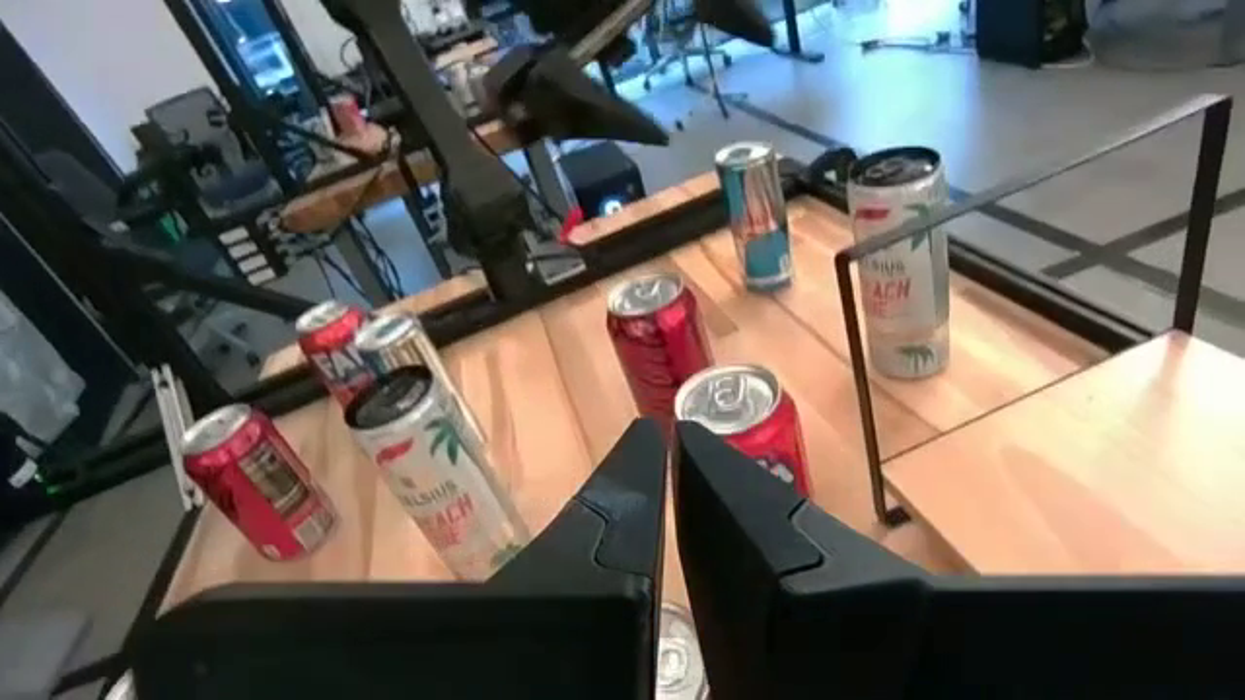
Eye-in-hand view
Is it false or true that the red cola can seen at [248, 473] lies on the side of the silver can seen at [448, 489] opposite the right?
True.
Which way should the camera pan to bring the red cola can seen at [248, 473] to the middle of the frame: left or right?
Left.
